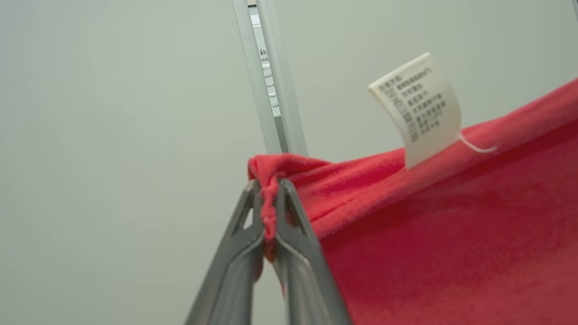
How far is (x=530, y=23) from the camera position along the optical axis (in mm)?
832

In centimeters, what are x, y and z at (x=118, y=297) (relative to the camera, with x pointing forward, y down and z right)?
(51.0, 23.8, -29.9)

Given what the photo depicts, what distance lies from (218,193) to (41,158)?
309 millimetres

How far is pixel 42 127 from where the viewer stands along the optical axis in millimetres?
489

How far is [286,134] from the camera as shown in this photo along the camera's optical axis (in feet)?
2.094

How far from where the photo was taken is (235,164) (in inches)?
23.71

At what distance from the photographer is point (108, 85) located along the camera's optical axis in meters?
0.530

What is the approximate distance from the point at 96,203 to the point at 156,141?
0.151 metres

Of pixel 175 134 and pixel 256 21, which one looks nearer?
pixel 175 134

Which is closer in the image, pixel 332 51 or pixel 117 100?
pixel 117 100

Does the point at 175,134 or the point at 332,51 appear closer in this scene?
the point at 175,134

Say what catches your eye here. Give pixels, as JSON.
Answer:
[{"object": "white tag", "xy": [419, 109]}]

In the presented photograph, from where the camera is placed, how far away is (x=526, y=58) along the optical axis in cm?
84.3

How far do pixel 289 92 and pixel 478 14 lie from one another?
522mm

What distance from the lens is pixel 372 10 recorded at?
72.2cm

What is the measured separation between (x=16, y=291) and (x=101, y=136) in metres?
0.295

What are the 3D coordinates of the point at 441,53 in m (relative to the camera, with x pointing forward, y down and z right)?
(0.769, -0.258, 0.357)

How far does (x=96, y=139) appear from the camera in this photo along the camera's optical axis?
517 mm
